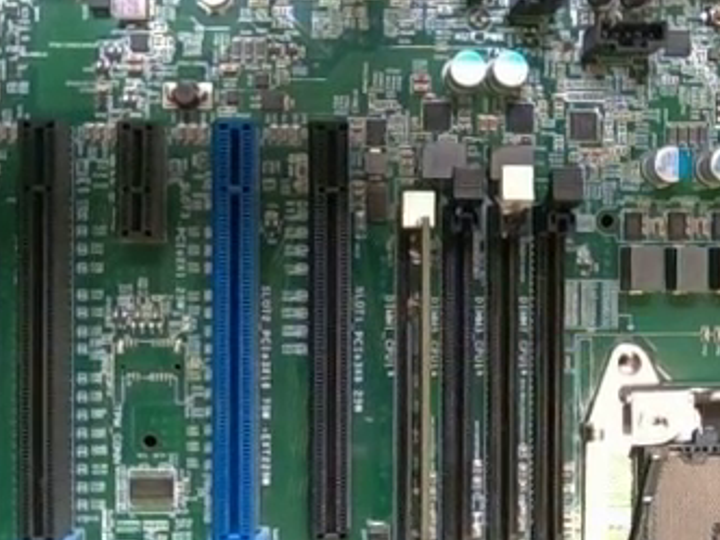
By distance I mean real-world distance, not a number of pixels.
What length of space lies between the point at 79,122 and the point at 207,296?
0.048 meters

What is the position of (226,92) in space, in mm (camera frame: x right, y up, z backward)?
(-30, 40, -191)

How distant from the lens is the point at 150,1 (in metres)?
0.190

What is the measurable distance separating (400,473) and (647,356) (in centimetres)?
6.2

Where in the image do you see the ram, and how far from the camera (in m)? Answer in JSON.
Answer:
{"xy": [419, 376], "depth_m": 0.191}

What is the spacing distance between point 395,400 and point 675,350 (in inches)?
2.57

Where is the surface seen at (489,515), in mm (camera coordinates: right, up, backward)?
(29, -55, -192)

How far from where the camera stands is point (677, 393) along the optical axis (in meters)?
0.192

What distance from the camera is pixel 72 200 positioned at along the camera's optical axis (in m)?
0.190

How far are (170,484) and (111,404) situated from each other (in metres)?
0.022

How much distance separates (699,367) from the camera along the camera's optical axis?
19.5 centimetres

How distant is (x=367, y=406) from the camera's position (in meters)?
0.193

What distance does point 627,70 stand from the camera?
0.194 meters

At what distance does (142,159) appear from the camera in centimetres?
18.1

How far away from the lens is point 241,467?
0.595ft
